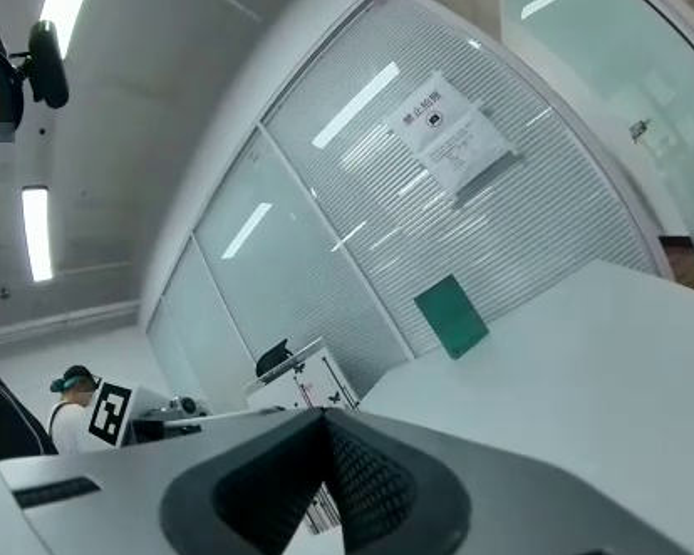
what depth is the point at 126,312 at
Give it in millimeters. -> 2765 millimeters.
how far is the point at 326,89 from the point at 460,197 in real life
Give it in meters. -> 0.905 meters.
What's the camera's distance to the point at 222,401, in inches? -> 80.8 inches.
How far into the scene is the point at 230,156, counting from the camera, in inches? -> 60.8 inches.
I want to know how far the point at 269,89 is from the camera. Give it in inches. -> 53.6 inches.
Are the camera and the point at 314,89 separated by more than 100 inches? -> No.
